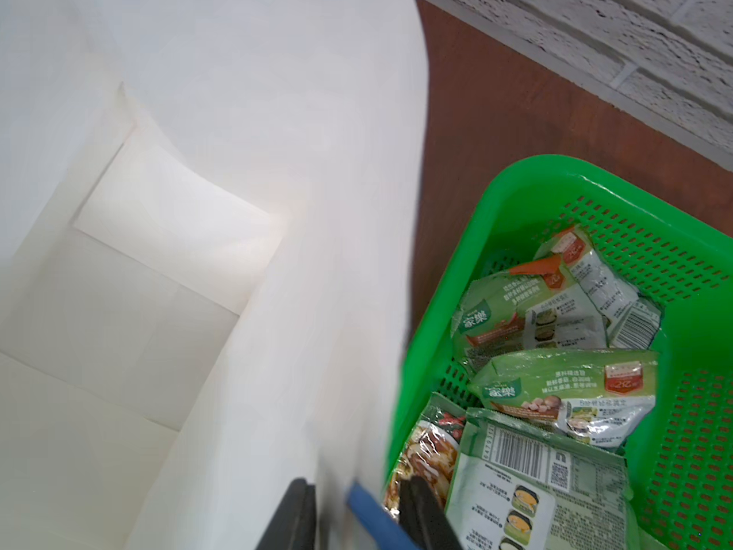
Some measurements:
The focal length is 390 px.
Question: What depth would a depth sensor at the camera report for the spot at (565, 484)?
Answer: about 28.0 cm

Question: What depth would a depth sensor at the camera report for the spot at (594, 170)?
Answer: about 30.0 cm

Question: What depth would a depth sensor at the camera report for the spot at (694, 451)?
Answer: about 31.0 cm

